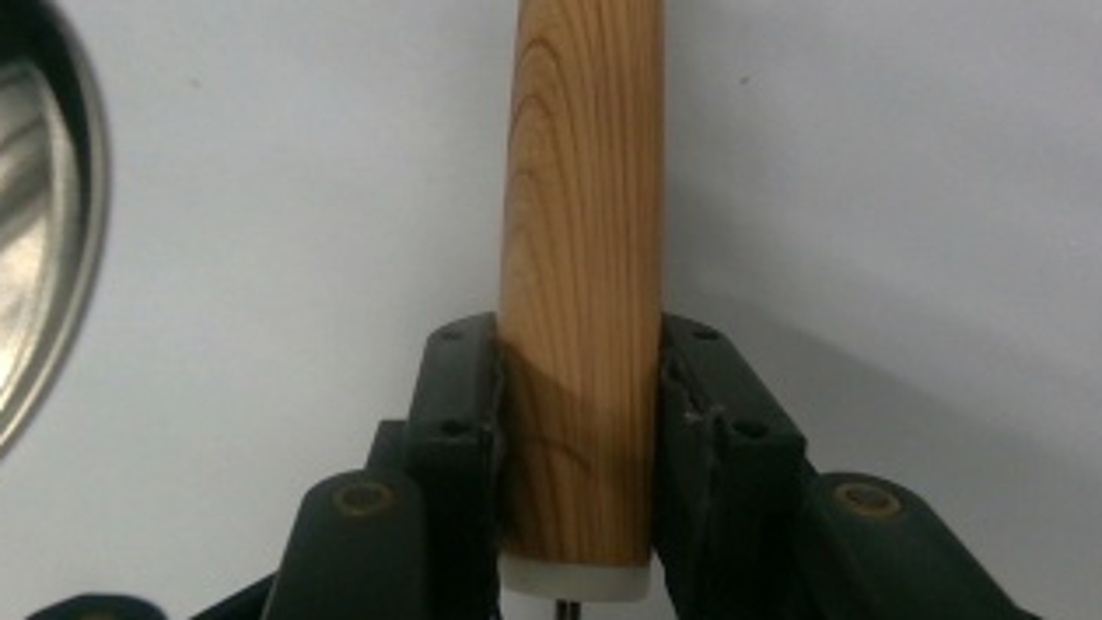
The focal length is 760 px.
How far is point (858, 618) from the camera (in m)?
0.058
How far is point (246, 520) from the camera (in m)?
0.137
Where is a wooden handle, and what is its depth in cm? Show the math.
Position in the image: (582, 236)
Endpoints: (506, 245), (660, 247)
Size in pixels = √((660 − 506)² + (247 − 245)²) = 154 px
True size ≈ 1.9 cm
Distance = focal length × true size / size in pixels = 760 × 1.9 / 154 = 9.4 cm
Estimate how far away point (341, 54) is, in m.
0.150
